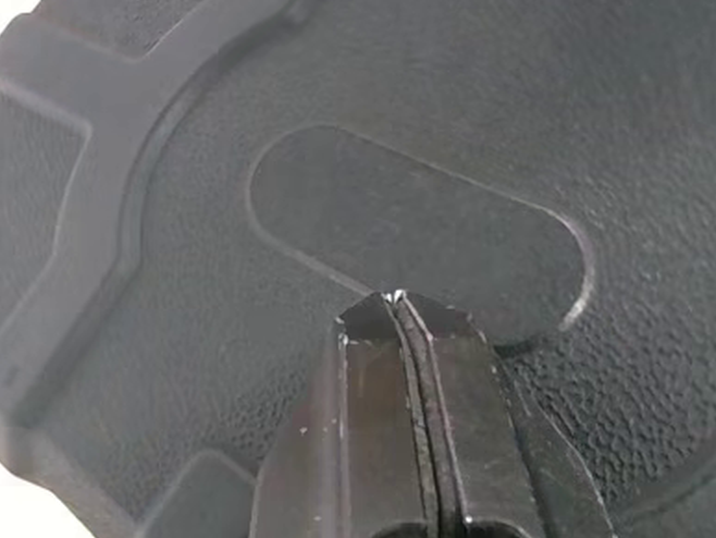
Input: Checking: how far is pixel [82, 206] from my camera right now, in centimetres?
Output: Approx. 13.8 centimetres
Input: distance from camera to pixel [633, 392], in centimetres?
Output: Approx. 9.3 centimetres
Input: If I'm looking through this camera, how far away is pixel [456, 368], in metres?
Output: Approx. 0.079 metres
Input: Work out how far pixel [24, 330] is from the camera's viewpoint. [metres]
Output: Approx. 0.131 metres
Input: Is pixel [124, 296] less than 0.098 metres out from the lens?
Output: No
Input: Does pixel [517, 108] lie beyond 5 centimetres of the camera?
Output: Yes
